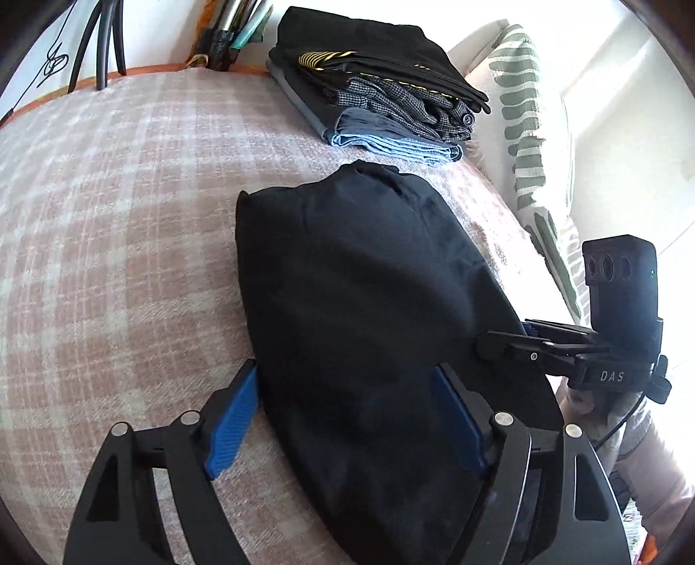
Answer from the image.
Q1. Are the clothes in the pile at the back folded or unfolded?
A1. Folded

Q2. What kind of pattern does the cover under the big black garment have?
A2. Plaid checks

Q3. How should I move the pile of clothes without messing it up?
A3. Support it from underneath, keeping it level

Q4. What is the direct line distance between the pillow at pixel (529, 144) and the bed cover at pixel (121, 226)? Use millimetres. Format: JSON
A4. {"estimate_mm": 677}

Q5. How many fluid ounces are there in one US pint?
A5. There are 16 US fluid ounces in one US pint.

